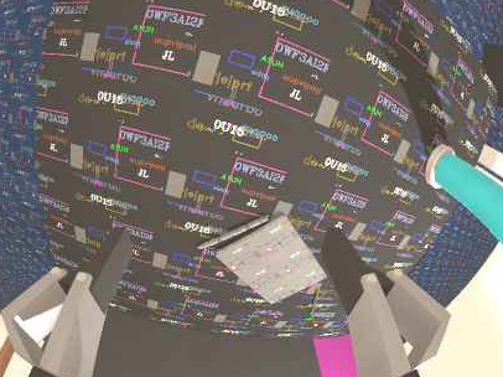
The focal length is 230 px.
up-down alignment to the book seen at (273, 261), tool frame: 22.4cm down
wrist-cam gripper alignment to the spot at (193, 51): 4.3cm to the left, 12.0cm up
distance, fingertips to the spot at (52, 60): 36.8cm
the spot at (388, 117) offset from fingertips: 25.8cm to the right, 5.1cm up, 21.6cm forward
the pen seen at (233, 232) offset from the gripper tips along pointing direction: 21.0cm
the book seen at (273, 261) approach depth from fingertips: 21.0cm
left or right from the fingertips to the pen seen at (233, 232): Right
